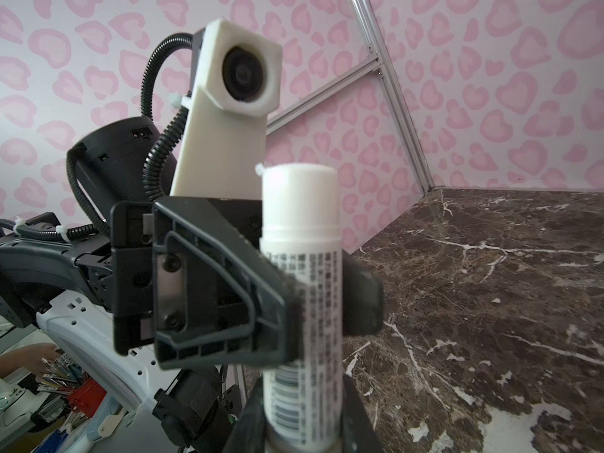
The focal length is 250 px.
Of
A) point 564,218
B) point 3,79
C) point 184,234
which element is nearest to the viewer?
point 184,234

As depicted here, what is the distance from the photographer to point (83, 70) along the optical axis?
54.5 cm

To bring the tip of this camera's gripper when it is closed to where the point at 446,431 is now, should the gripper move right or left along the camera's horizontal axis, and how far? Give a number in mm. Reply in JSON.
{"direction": "right", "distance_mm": 163}

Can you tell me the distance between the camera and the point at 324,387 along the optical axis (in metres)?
0.07

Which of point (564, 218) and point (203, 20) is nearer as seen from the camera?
point (564, 218)

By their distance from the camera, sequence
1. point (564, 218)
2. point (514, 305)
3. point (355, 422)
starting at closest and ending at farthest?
point (355, 422), point (514, 305), point (564, 218)

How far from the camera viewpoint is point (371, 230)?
823 mm

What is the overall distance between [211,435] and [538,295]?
50.4 centimetres

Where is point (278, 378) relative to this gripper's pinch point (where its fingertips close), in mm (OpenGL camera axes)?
(-5, 13, 27)

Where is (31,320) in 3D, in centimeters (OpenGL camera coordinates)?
(-35.6, -11.5, -33.0)

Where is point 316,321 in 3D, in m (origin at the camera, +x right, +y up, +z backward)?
(0.004, -0.023, -0.066)

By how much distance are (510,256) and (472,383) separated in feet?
0.76

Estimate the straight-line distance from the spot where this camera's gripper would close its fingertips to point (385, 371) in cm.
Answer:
34.7

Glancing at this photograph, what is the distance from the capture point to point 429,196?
0.76 metres

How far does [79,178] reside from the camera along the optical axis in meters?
0.17

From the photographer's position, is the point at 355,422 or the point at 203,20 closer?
the point at 355,422

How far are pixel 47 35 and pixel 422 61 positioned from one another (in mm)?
842

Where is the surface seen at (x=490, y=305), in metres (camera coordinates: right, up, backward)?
(0.281, -0.110, -0.380)

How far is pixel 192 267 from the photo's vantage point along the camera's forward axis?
10.1 centimetres

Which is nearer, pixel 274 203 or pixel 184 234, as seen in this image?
pixel 274 203

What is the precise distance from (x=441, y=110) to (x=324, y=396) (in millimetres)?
781

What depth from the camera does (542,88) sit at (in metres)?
0.47

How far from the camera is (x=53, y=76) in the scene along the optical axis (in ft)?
1.74

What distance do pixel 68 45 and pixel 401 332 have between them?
33.38 inches

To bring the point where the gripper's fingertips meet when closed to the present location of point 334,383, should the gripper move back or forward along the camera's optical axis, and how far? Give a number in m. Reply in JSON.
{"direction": "back", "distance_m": 0.026}

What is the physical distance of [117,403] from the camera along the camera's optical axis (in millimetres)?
629

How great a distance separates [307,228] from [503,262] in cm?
50.0
